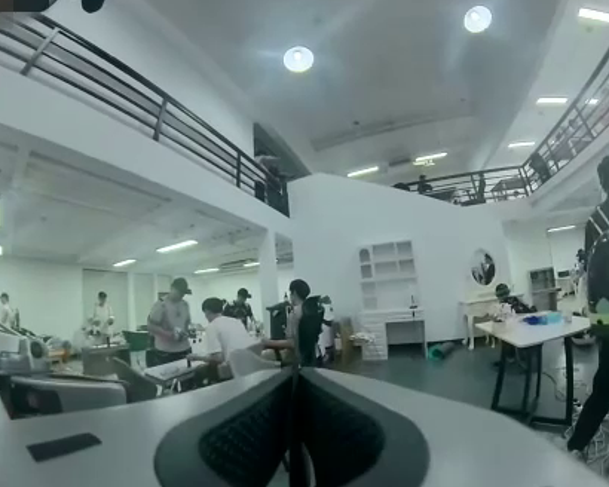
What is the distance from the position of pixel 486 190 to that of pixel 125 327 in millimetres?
12926

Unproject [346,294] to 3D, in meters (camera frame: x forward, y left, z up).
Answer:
(4.447, -0.863, -1.034)

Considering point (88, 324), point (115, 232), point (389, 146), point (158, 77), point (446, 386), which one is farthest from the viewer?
point (389, 146)

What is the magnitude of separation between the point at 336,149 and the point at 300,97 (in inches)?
112.62

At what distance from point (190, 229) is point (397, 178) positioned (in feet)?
29.82

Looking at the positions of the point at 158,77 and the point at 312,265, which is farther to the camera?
the point at 312,265

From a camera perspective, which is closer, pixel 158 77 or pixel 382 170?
pixel 158 77

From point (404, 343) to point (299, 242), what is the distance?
3.15 metres

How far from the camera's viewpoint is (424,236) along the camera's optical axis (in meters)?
4.17

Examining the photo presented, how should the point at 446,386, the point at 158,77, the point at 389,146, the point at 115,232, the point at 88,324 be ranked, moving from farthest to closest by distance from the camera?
the point at 389,146 → the point at 88,324 → the point at 115,232 → the point at 158,77 → the point at 446,386

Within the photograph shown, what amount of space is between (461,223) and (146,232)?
651.2 cm

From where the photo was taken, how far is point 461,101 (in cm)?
579.0

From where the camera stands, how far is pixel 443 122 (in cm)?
680.4

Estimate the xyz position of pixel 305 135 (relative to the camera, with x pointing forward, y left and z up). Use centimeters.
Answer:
(746.0, -4.3, 373.5)

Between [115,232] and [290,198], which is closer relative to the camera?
[115,232]

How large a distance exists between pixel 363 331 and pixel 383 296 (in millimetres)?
832

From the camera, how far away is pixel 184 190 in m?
2.66

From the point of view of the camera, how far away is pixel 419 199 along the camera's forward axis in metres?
4.35

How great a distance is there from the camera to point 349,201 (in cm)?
485.5

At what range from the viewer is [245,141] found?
489.6 centimetres

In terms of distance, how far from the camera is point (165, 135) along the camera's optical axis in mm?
2630

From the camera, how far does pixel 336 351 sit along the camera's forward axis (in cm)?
383.7

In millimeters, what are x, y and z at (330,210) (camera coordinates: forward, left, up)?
(5008, -582, 748)
